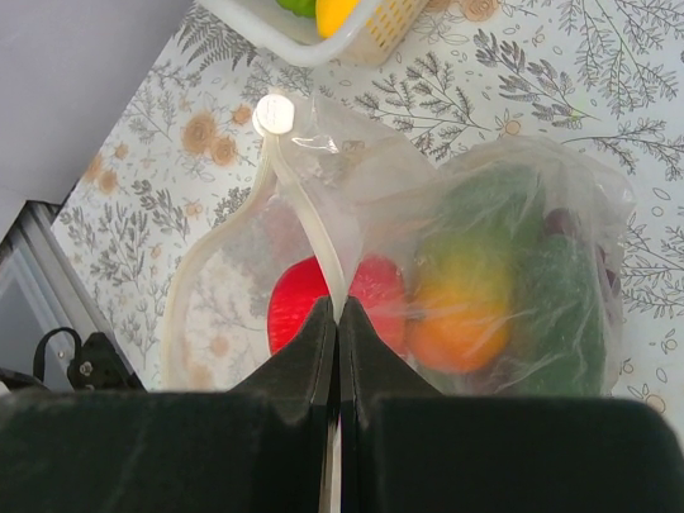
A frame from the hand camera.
So how far away from us is the spot at (13,269) in this picture?
Around 0.640 meters
Estimate how far from the lens the spot at (413,262) is.
Around 0.264 meters
Tell me the distance from the camera to the spot at (57,12).
Around 0.490 meters
